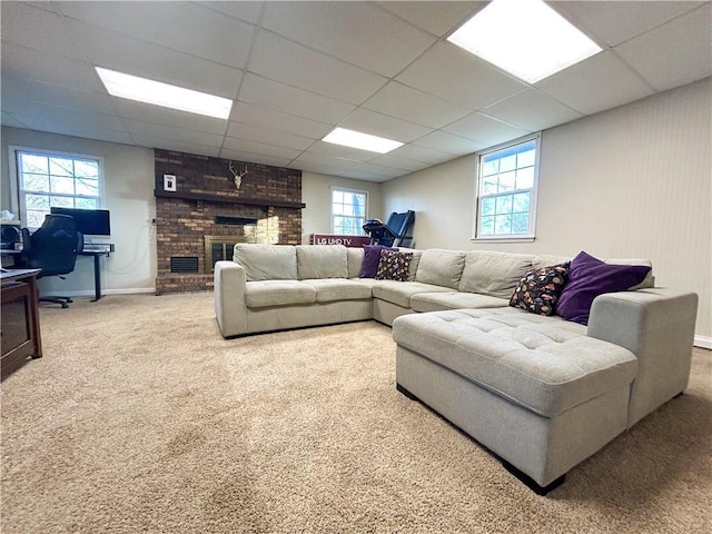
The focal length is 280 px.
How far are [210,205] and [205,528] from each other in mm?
5160

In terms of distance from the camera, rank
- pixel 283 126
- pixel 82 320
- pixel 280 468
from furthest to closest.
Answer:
pixel 283 126
pixel 82 320
pixel 280 468

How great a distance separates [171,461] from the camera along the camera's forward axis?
1069 millimetres

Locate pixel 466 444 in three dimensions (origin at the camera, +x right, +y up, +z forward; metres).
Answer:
(0.46, -0.74, 1.19)

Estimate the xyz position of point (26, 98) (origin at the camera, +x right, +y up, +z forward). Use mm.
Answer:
(-3468, 1772, 2994)

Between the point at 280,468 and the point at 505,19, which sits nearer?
the point at 280,468

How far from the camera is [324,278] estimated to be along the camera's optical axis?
3.36 meters

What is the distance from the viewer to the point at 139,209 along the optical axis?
183 inches

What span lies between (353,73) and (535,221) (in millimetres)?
2869

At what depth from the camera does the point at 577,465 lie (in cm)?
109

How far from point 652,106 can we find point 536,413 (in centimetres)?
344

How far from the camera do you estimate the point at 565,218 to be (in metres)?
3.39

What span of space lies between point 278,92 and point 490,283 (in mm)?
2710

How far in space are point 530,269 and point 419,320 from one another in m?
1.39

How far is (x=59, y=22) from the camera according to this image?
76.7 inches

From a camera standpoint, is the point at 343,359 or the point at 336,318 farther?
the point at 336,318

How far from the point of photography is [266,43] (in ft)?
6.93

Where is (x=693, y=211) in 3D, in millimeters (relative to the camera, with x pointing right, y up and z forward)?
(2936, 479, 2477)

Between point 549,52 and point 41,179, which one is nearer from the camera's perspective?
point 549,52

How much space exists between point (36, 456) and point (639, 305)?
8.09 ft

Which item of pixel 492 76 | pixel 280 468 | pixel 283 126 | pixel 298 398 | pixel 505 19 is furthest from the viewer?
pixel 283 126

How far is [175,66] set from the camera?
2.39 metres

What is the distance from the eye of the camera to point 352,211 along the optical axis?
21.6ft
